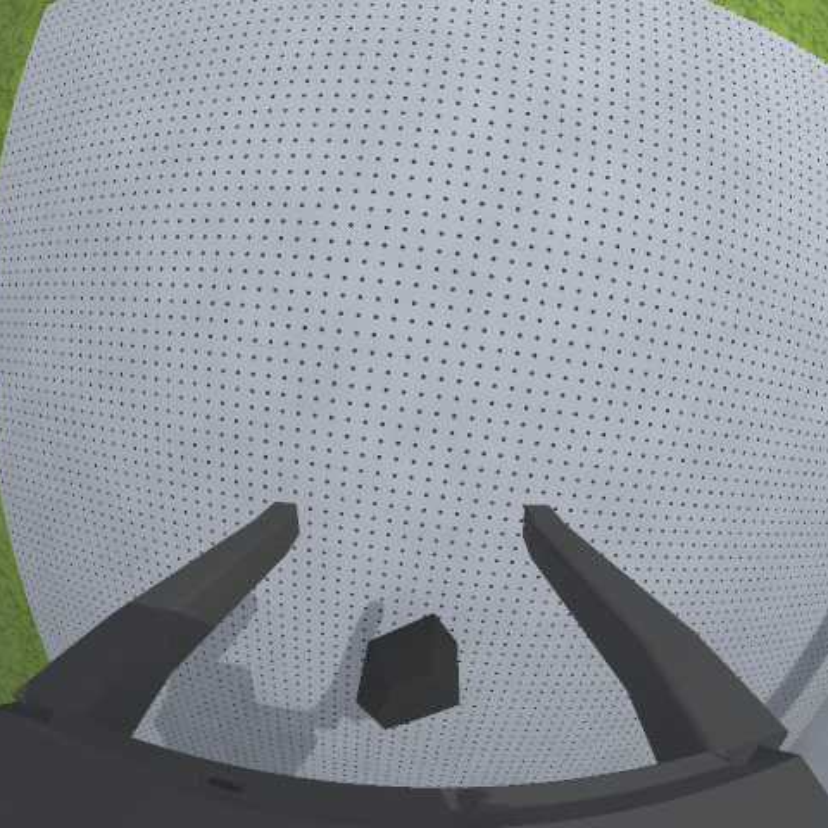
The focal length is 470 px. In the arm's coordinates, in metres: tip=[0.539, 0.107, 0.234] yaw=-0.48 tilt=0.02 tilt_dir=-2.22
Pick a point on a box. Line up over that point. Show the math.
Box: at (409, 673)
Going straight down, the gripper lands at: (423, 422)
Offset right in the picture ~ -0.009 m
Offset up in the picture ~ -0.159 m
Picture right, in the arm's axes = (cos(yaw), sin(yaw)) = (cos(-0.48), sin(-0.48)) = (0.887, -0.462)
Picture up, in the arm's axes = (-sin(yaw), cos(yaw)) = (0.462, 0.887)
Move = offset right * picture right + offset up * picture up = -0.009 * (0.887, -0.462) + (-0.159) * (0.462, 0.887) = (-0.081, -0.137) m
New position = tip + move = (0.539, 0.107) + (-0.081, -0.137) = (0.458, -0.030) m
Length of the move = sqrt((-0.081)**2 + (-0.137)**2) = 0.159 m
Lined up already (within 0.02 m)? 0.159 >= 0.02, so no
